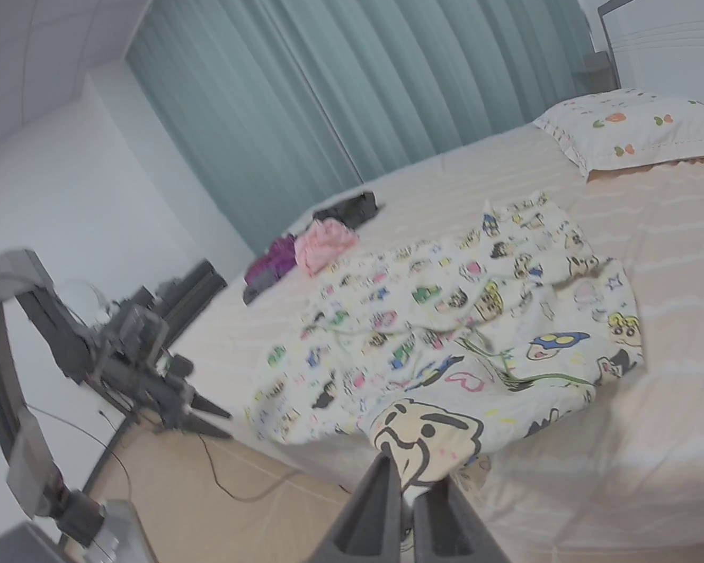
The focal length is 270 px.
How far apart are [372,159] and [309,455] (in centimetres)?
183.4

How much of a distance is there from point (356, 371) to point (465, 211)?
1.479 feet

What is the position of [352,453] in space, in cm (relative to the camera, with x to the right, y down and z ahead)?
(-0.5, 21.1, 30.1)

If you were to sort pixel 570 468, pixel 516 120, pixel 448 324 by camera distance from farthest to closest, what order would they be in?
pixel 516 120
pixel 448 324
pixel 570 468

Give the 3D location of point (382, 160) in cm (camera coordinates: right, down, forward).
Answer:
(19.1, -82.7, 180.0)

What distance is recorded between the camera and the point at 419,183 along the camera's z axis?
3.355 feet

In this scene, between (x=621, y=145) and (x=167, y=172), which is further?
(x=167, y=172)

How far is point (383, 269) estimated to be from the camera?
1.875 ft

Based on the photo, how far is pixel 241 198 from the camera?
100.60 inches

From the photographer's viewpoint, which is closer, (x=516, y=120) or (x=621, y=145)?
(x=621, y=145)

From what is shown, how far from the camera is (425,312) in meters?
0.378

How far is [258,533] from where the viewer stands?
0.651 metres

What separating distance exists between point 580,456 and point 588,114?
0.814 metres

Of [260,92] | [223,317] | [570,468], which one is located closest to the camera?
[570,468]

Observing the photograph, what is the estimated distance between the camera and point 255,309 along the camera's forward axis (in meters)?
0.853

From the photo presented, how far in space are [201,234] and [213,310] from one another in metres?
1.833

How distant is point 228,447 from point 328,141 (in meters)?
1.940

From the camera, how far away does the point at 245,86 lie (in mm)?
1835

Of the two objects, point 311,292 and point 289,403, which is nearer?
point 289,403

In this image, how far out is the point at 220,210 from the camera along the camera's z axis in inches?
110.06

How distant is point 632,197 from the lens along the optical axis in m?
0.315

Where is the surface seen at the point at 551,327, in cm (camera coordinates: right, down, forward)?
(20.9, 4.6, 23.9)

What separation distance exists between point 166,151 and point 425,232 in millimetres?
2966
